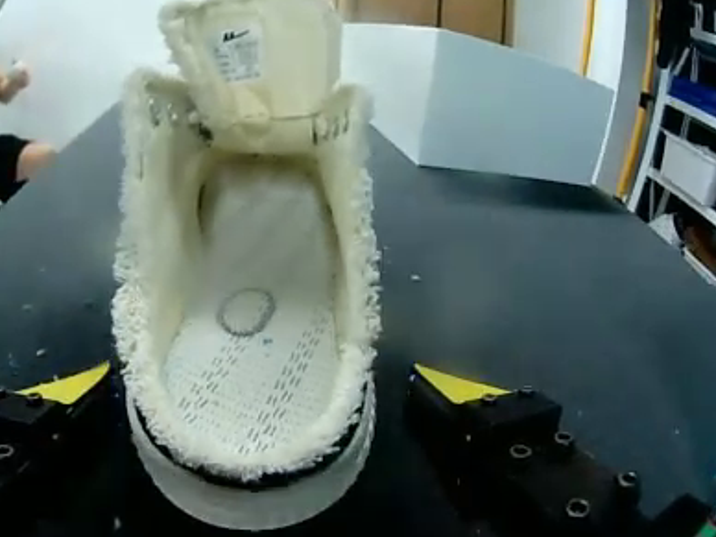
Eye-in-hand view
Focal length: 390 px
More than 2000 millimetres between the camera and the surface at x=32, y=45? Nope.
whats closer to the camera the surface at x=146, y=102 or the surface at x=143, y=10 The surface at x=146, y=102.
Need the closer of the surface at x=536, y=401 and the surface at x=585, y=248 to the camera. The surface at x=536, y=401.
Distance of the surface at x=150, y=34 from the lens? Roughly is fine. ~1126 millimetres.
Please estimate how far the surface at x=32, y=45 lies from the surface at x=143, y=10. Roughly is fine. ~514 millimetres.
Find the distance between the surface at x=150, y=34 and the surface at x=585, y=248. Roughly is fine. ~1530 millimetres.
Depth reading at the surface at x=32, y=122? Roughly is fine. ~1140 millimetres.
